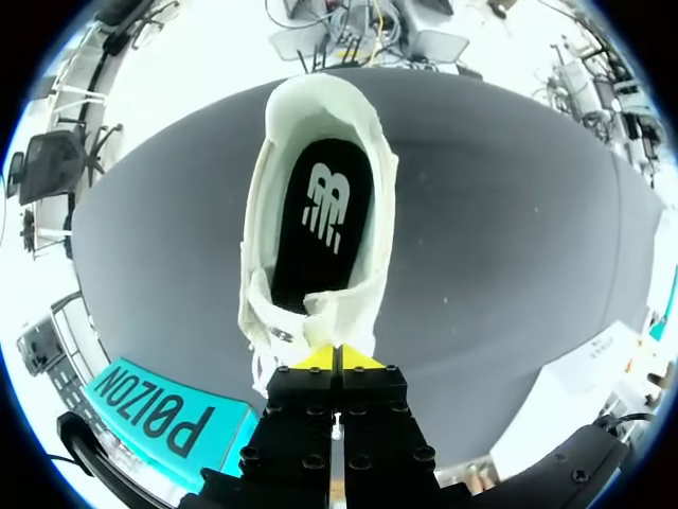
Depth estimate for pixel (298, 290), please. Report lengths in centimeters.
Roughly 16.3 centimeters from the viewpoint.
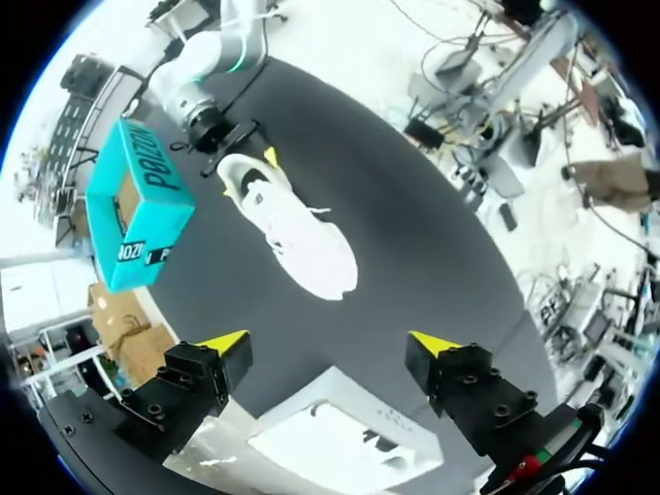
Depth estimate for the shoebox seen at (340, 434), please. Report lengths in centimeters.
Roughly 29.4 centimeters from the viewpoint.
